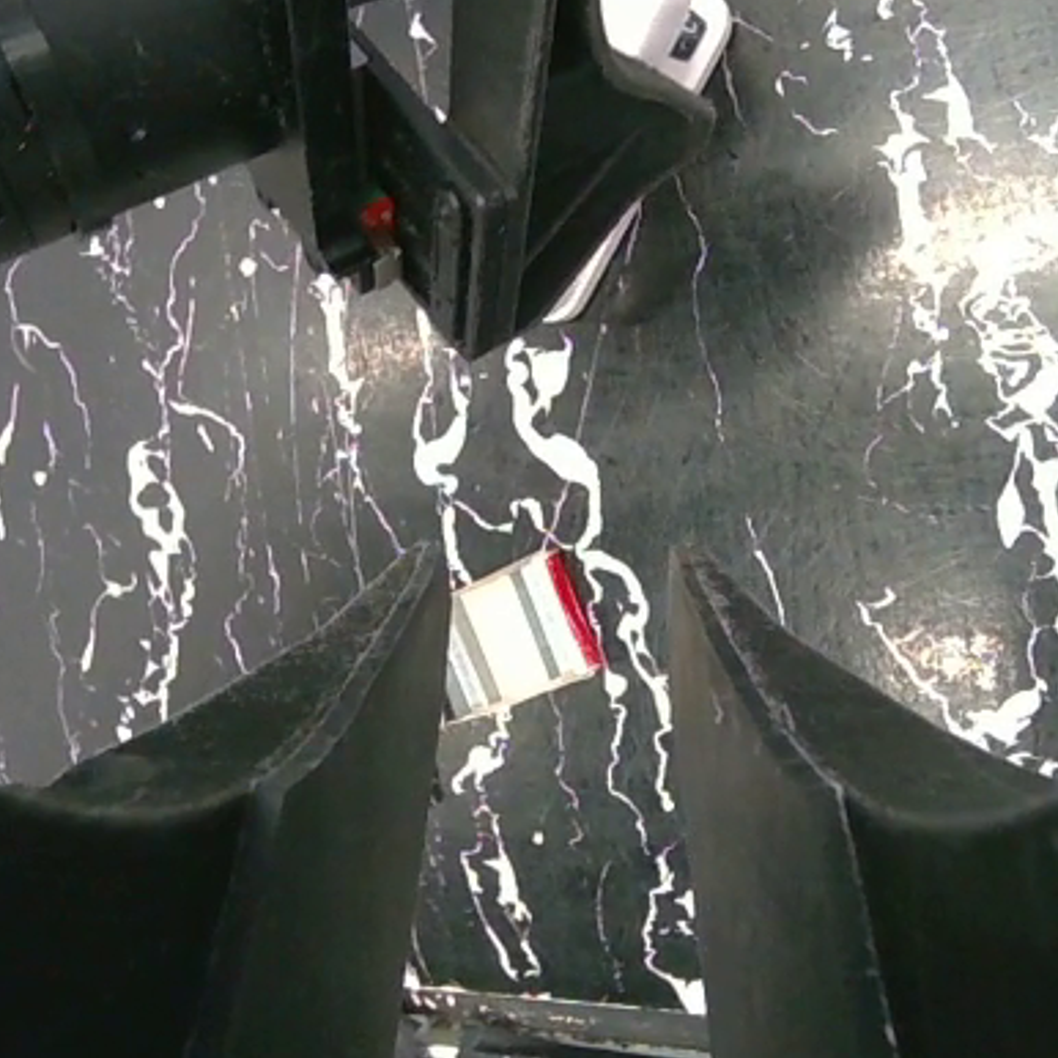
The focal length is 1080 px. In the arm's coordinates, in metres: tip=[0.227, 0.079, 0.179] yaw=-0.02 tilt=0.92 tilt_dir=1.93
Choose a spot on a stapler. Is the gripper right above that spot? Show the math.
Stapler: at (653, 12)
Spot straight below the gripper: (823, 479)
Offset right in the image ≈ -0.031 m
Offset up in the image ≈ 0.116 m
Image right, in the arm's axes = (cos(yaw), sin(yaw)) = (cos(-0.02), sin(-0.02)) = (1.000, -0.020)
Image up, in the arm's axes = (-sin(yaw), cos(yaw)) = (0.020, 1.000)
Move = offset right × image right + offset up × image up = -0.031 × (1.000, -0.020) + 0.116 × (0.020, 1.000) = (-0.029, 0.117) m
Target = tip + move = (0.227, 0.079) + (-0.029, 0.117) = (0.198, 0.196) m
Length of the move = √((-0.029)² + 0.117²) = 0.121 m
Lined up (within 0.02 m)? 0.121 ≥ 0.02, so no
